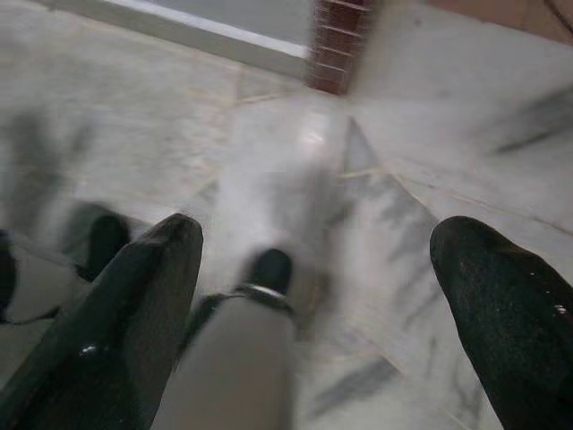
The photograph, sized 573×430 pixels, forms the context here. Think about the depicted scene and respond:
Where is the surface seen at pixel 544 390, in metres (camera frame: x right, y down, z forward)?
(0.043, 0.029, 0.061)

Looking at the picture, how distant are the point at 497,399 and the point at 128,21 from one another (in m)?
0.731

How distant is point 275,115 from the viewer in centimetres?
65.7

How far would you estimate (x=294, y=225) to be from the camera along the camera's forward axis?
0.649 metres

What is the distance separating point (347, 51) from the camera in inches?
19.48

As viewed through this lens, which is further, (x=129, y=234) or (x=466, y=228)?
(x=129, y=234)

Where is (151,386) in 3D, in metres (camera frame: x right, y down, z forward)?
(-0.026, 0.034, 0.071)

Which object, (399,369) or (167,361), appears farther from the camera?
(399,369)

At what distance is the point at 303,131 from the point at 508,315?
60.8 centimetres

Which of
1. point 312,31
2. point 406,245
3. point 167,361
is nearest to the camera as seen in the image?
point 167,361

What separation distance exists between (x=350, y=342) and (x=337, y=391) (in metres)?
0.085

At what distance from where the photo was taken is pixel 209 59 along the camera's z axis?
0.651m

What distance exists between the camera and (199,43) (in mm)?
622

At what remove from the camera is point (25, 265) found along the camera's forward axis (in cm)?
35.2

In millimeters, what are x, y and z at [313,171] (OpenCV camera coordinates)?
(47, -74, 652)

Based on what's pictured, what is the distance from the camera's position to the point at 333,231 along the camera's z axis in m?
0.646

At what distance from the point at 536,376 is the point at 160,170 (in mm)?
657

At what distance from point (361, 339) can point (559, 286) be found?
606 mm

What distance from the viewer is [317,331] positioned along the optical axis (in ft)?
2.074

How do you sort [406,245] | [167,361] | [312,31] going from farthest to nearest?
[406,245]
[312,31]
[167,361]

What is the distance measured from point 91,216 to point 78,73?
10.27 inches

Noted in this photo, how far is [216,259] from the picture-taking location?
2.125ft

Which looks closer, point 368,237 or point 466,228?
point 466,228
